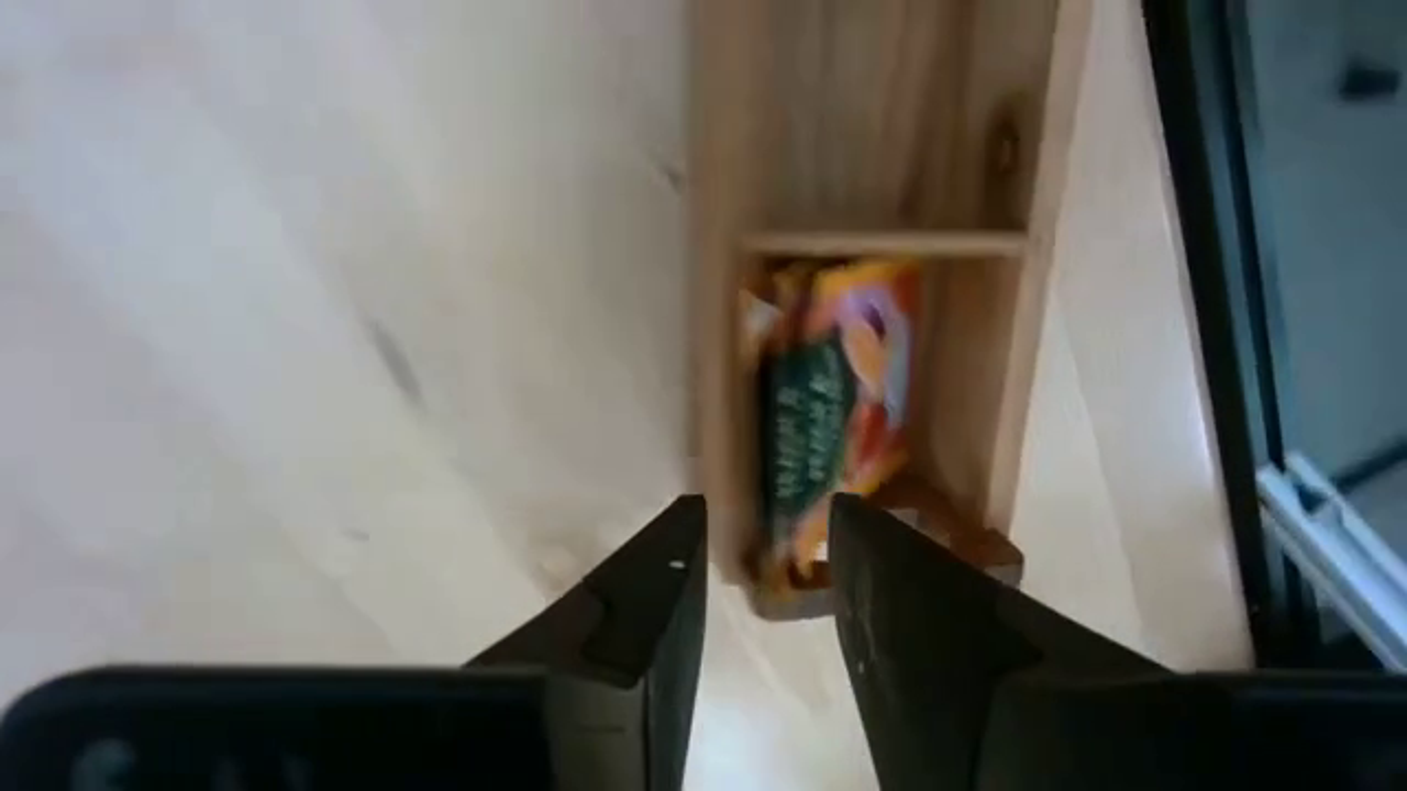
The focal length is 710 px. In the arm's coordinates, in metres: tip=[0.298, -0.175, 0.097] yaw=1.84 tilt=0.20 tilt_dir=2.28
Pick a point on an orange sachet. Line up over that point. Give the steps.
Orange sachet: at (840, 414)
Where the gripper would land: (717, 435)
Offset right in the picture ≈ 0.027 m
Offset up in the picture ≈ 0.004 m
Picture right, in the arm's axes = (cos(yaw), sin(yaw)) = (cos(1.84), sin(1.84)) = (-0.266, 0.964)
Picture up, in the arm's axes = (-sin(yaw), cos(yaw)) = (-0.964, -0.266)
Move = offset right · picture right + offset up · picture up = 0.027 · (-0.266, 0.964) + 0.004 · (-0.964, -0.266) = (-0.011, 0.025) m
Target = tip + move = (0.298, -0.175) + (-0.011, 0.025) = (0.287, -0.150) m
Length of the move = √((-0.011)² + 0.025²) = 0.027 m
Already lined up (within 0.02 m)? 0.027 ≥ 0.02, so no
